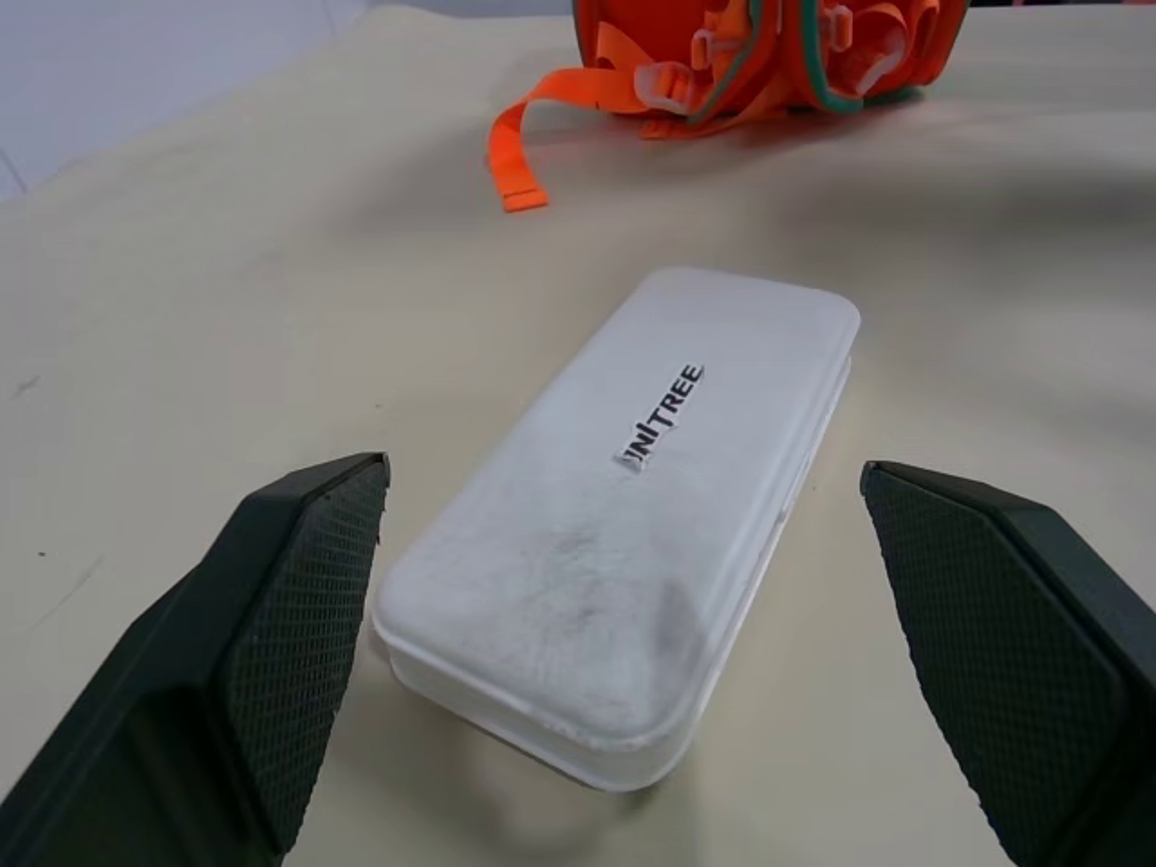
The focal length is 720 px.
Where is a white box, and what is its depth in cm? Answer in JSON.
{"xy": [568, 605], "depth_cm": 13.7}
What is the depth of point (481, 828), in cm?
13.4
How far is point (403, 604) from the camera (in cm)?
14.1
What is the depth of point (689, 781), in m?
0.137
